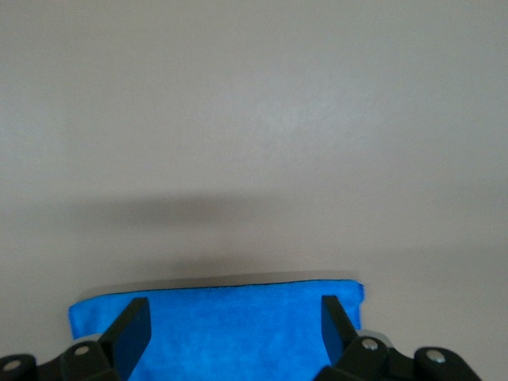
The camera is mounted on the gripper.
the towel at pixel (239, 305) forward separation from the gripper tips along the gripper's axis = 14.1 cm
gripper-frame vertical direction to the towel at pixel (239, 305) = down
